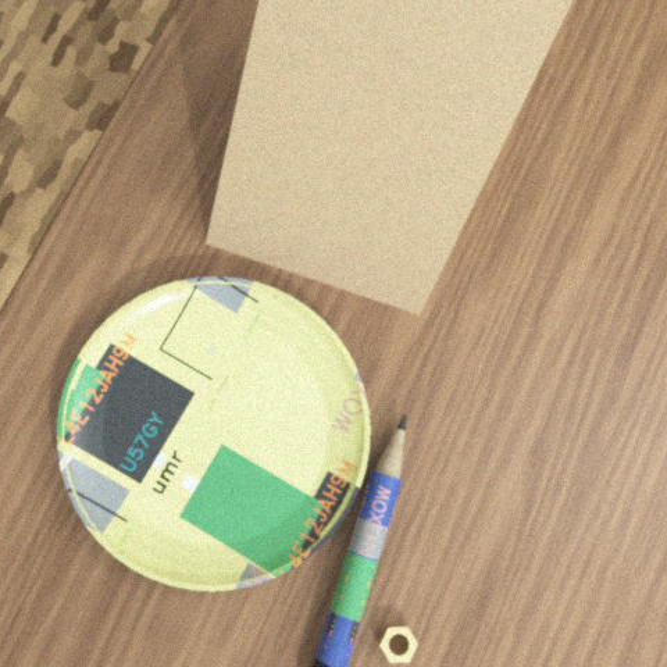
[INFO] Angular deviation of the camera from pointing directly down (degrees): 12
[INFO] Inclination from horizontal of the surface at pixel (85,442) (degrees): 22
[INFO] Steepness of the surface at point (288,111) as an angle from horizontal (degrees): 52
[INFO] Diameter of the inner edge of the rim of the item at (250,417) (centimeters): 15.0
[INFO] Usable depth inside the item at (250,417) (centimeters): 1.0
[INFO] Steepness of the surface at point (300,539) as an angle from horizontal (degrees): 28
